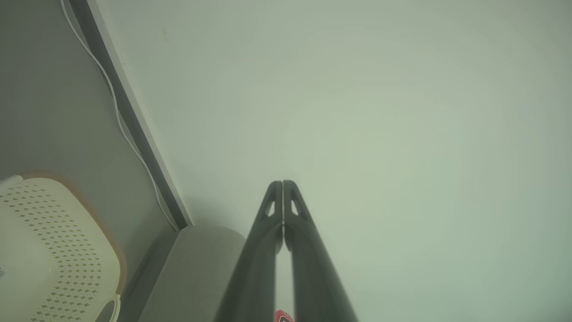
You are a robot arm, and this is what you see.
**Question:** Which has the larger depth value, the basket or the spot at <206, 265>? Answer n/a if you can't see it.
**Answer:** The spot at <206, 265>.

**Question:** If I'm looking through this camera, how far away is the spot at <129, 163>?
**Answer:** About 26.2 in.

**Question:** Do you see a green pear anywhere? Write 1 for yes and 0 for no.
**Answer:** 0

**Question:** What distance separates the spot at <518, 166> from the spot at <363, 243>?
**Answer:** About 23.4 in.

